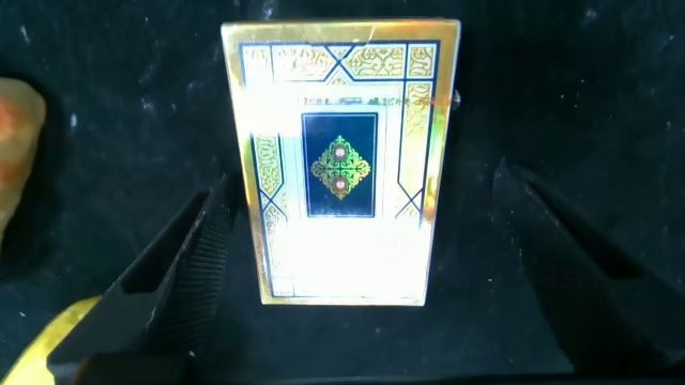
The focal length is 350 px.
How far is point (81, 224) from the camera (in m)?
0.135
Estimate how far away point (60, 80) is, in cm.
11.2
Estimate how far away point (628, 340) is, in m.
0.063
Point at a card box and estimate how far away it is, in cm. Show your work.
Position in the image: (343, 175)
Endpoints: (242, 162), (441, 162)
Size in the image = 441 - 242 = 199 px
Real size ≈ 5.9 cm
Distance from the camera = focal length * real size / size in the image = 350 * 5.9 / 199 = 10.4 cm
